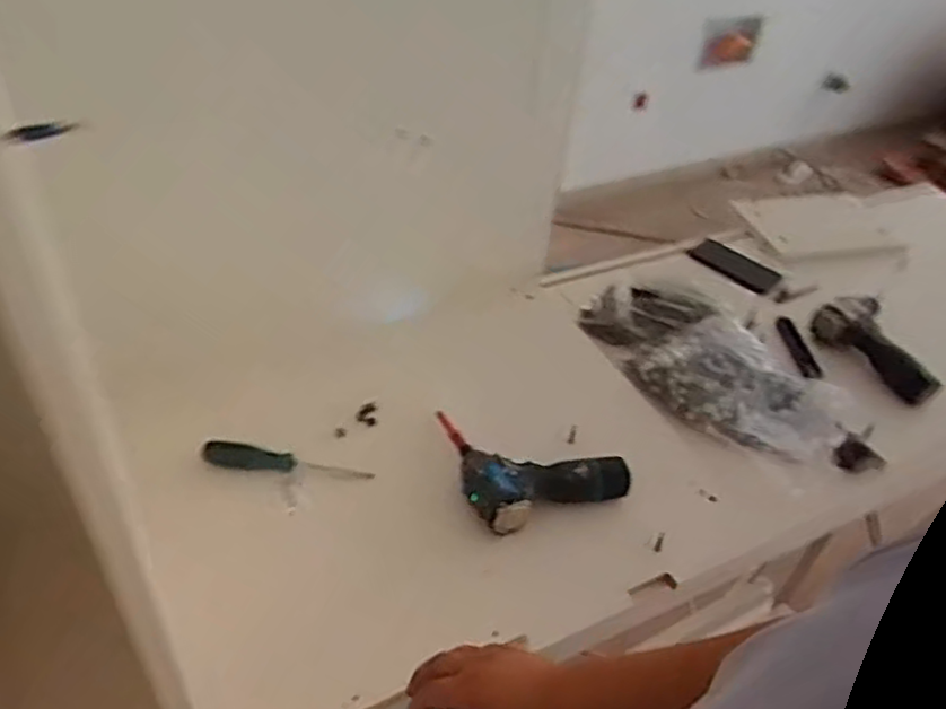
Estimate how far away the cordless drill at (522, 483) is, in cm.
104.2
